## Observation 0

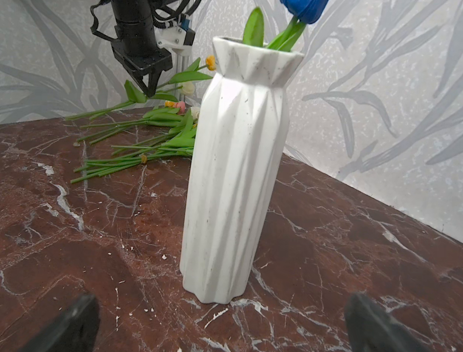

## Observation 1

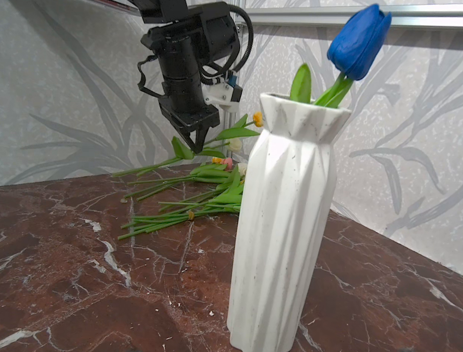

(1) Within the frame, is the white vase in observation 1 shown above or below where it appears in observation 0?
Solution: Below.
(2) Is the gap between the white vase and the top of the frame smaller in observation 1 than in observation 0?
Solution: No.
